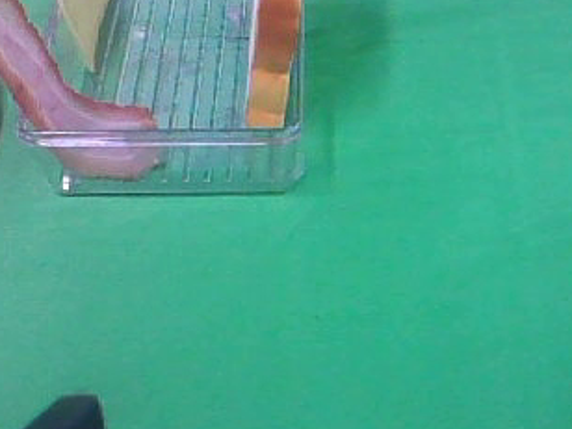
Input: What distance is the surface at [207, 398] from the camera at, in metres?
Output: about 0.392 m
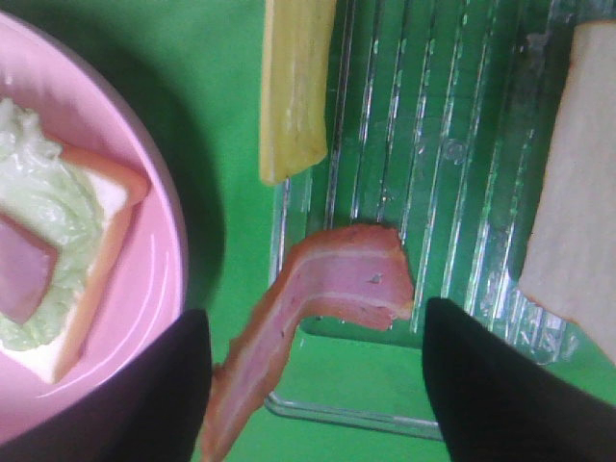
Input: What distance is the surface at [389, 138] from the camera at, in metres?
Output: about 0.207 m
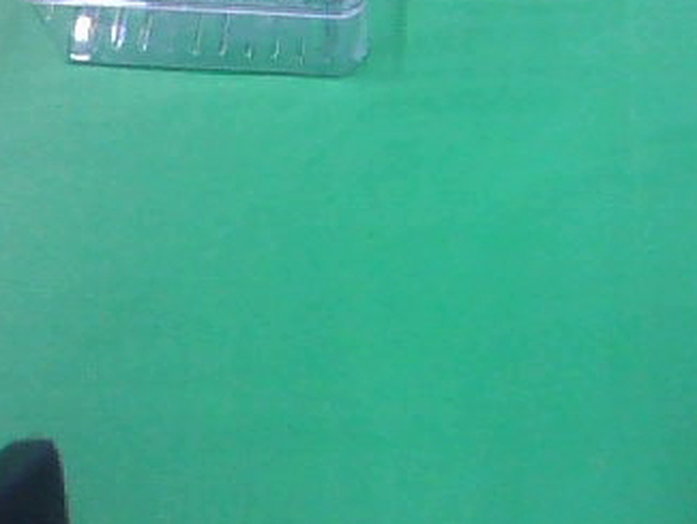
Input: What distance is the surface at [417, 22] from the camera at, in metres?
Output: about 0.444 m
